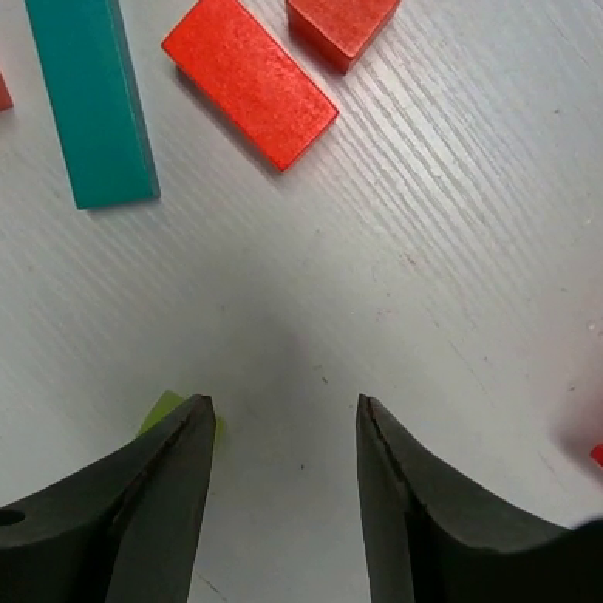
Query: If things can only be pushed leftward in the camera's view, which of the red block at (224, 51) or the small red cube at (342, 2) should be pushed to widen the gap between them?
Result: The red block
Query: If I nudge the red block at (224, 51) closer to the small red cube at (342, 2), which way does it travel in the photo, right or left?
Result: Right
